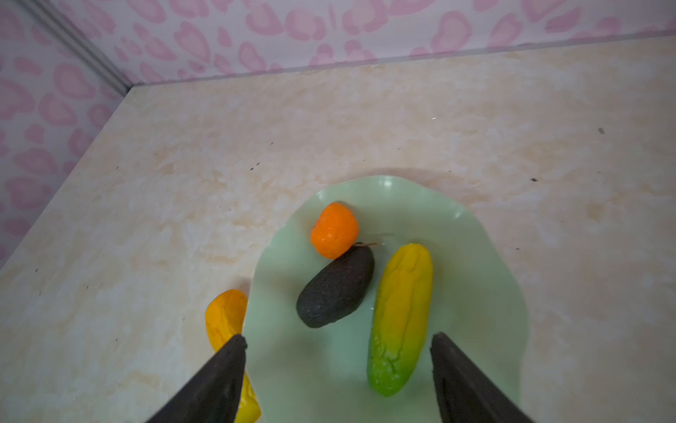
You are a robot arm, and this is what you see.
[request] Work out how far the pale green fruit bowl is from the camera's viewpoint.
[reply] 21.7 centimeters
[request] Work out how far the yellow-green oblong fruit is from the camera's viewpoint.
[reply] 20.3 centimeters
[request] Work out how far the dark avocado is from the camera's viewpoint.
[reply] 21.4 centimeters
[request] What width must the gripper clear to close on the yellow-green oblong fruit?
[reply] 4.3 centimeters
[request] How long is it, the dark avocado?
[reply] 8.6 centimeters
